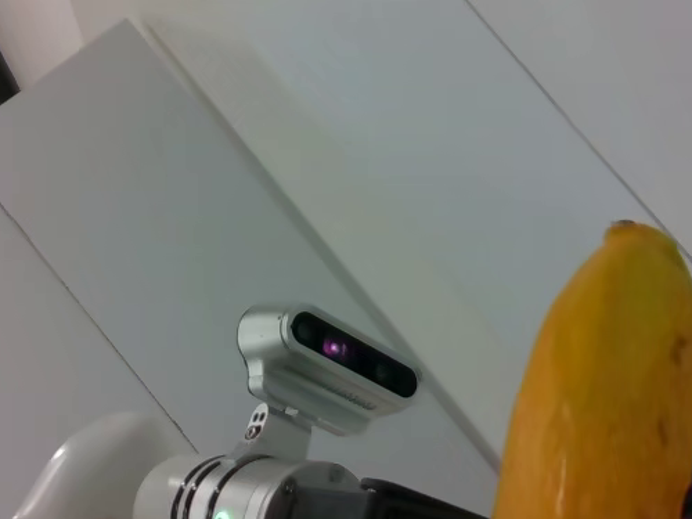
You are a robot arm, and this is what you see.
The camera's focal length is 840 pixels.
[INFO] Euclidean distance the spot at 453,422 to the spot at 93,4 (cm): 101.6
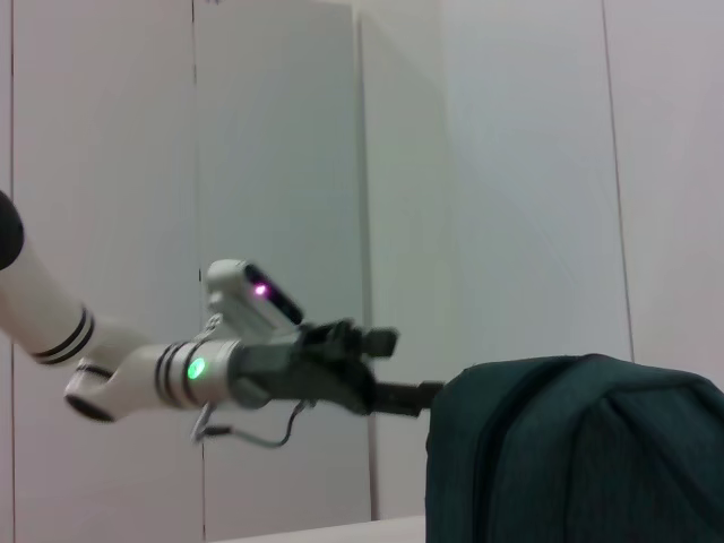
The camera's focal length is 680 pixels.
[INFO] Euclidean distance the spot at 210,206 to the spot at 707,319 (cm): 110.2
